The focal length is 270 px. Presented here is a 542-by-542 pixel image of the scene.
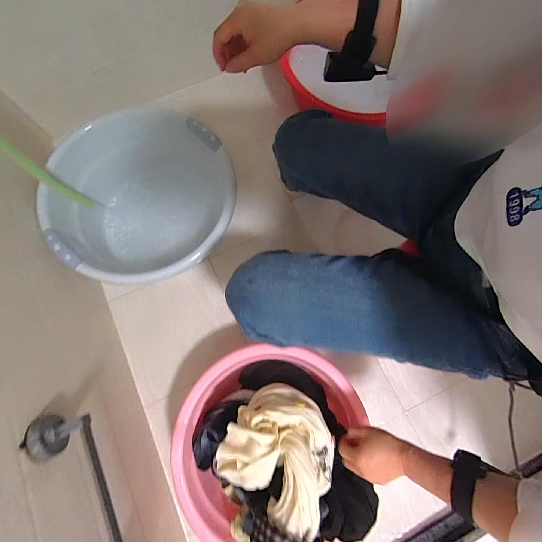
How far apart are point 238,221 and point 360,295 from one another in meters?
0.549

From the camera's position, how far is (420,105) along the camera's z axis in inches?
15.12

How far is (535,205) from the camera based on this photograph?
214mm

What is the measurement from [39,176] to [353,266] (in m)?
0.646

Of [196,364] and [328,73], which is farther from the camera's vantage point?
[196,364]

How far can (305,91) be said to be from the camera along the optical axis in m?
0.773

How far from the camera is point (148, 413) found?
694mm

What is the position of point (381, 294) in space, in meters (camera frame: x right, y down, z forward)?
(0.145, 0.030, 0.354)

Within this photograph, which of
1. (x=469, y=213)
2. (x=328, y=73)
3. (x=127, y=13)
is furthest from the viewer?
(x=127, y=13)

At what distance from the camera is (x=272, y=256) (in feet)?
1.219

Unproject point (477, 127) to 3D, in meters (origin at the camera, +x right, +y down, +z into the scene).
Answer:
(0.304, -0.212, 0.396)

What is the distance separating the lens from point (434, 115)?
0.395 meters

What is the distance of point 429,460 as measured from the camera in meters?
0.381

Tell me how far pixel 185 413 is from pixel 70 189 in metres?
0.567

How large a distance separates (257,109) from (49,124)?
650 mm

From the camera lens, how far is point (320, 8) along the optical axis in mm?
335

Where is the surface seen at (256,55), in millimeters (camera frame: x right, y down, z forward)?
(-19, -283, 353)

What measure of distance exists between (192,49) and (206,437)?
3.381 ft

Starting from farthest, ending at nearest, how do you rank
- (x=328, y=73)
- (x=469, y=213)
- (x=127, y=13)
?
(x=127, y=13) > (x=328, y=73) > (x=469, y=213)

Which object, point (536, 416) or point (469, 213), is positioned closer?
point (469, 213)

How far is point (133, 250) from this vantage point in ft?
2.561

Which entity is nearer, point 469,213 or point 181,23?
point 469,213

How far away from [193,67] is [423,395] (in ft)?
3.911
